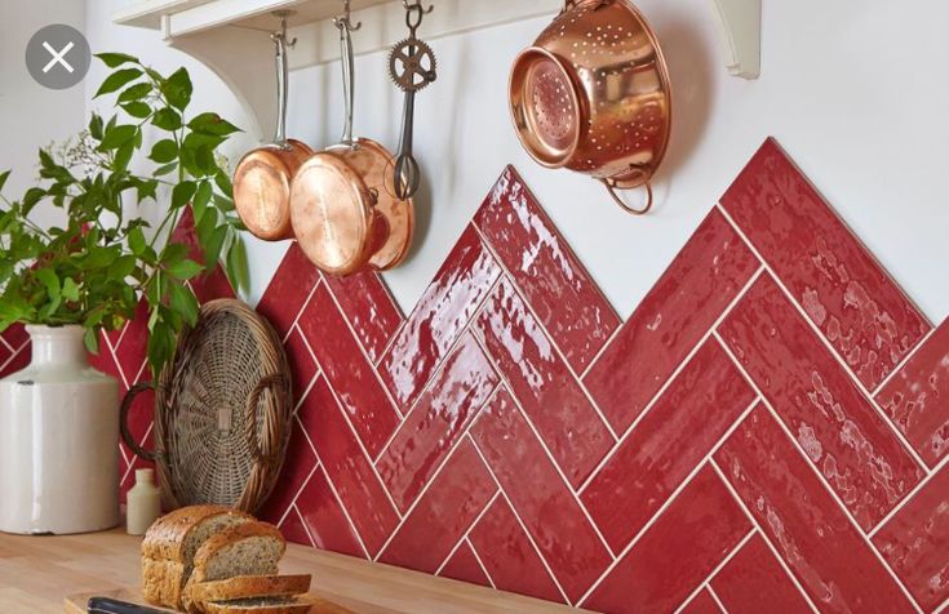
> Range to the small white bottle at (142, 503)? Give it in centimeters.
305.5 cm.
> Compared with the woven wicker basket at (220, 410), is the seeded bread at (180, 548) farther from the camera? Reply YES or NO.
NO.
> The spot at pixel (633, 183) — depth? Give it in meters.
2.476 m.
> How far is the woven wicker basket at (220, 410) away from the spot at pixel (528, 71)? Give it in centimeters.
90.6 cm.
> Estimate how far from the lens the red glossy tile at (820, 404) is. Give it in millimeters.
2327 mm.
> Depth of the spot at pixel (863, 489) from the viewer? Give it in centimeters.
229.1 cm.
